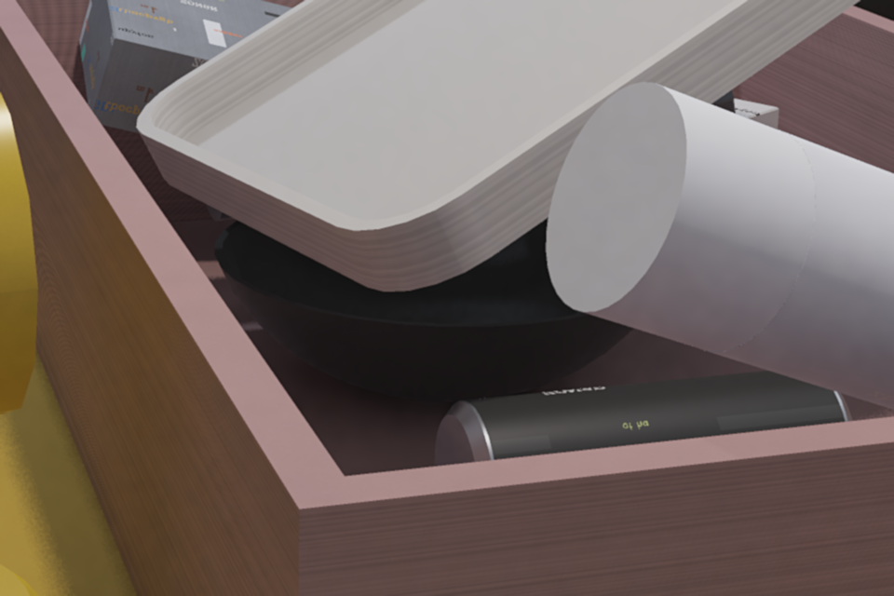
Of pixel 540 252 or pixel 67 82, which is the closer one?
pixel 67 82

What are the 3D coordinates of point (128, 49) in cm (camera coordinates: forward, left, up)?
(88.9, 13.7, 10.7)

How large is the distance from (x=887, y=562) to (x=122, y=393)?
0.263 metres

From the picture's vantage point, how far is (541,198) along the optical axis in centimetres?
64.8

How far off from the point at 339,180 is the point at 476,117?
0.175ft

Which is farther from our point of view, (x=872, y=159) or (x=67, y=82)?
(x=872, y=159)

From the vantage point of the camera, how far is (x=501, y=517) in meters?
0.451

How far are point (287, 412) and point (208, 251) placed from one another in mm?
503

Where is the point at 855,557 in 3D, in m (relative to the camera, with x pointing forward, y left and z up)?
(0.485, -0.096, -0.061)

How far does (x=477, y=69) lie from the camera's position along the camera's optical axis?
766mm

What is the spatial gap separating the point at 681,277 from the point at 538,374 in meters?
0.284

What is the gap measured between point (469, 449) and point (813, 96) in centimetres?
41.9

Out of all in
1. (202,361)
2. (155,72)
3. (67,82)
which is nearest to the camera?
(202,361)

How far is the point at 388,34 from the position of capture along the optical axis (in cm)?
83.2

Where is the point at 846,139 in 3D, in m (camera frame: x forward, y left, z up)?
(0.979, -0.190, 0.075)

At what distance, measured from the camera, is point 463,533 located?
0.449 meters

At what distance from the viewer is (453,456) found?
670 millimetres

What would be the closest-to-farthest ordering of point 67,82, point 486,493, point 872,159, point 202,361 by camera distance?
point 486,493 < point 202,361 < point 67,82 < point 872,159

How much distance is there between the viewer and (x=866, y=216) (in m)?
0.519

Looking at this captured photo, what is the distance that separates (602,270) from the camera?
1.681ft

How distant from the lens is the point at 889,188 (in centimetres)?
53.2

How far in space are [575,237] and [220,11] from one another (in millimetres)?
464
